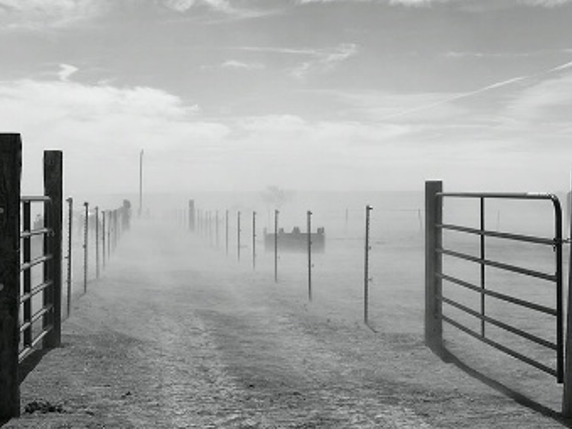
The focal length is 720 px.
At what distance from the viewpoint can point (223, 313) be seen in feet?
47.0

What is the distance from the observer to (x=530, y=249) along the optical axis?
1574 inches

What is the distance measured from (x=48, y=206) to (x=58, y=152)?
1000 mm

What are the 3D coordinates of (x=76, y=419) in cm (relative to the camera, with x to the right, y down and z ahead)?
(-205, 200, 683)

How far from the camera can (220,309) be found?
14826 mm

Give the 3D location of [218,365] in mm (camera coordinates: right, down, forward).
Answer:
(-915, 1994, 9431)

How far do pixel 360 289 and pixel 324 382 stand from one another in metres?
11.8

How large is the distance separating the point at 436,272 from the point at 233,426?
5.50 metres

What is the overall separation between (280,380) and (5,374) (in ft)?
10.8

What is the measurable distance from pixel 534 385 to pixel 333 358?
2.56 meters

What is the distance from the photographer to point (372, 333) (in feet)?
40.8

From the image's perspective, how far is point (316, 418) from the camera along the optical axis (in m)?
7.14

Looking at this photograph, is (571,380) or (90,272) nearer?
(571,380)

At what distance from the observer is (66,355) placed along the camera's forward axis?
32.1ft

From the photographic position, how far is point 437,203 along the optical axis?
38.1ft

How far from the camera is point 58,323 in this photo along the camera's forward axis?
34.3 ft

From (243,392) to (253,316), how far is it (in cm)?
598

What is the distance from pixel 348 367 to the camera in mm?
9607

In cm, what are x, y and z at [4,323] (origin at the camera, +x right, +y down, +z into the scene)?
(-283, 110, 692)
